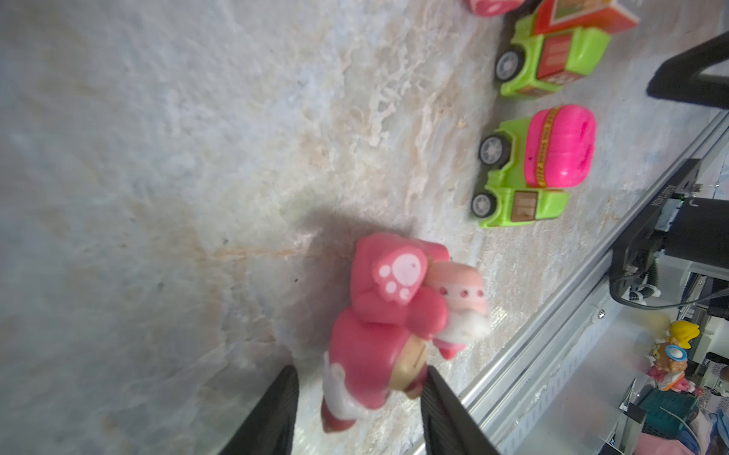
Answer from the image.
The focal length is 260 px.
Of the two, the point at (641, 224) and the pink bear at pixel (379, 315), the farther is the point at (641, 224).
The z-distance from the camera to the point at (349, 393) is 8 centimeters.
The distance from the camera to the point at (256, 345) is 9 centimeters.
